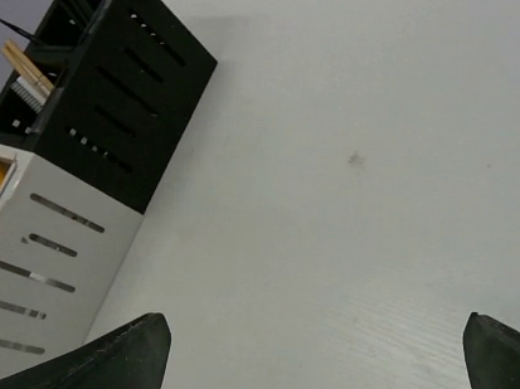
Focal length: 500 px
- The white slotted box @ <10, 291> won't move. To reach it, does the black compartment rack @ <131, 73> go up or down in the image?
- Down
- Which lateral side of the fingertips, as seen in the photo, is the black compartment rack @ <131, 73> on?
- Left
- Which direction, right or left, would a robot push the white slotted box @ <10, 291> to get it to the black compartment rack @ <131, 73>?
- Right
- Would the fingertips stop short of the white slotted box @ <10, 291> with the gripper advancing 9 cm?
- Yes
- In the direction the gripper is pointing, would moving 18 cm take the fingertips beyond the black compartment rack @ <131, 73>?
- No
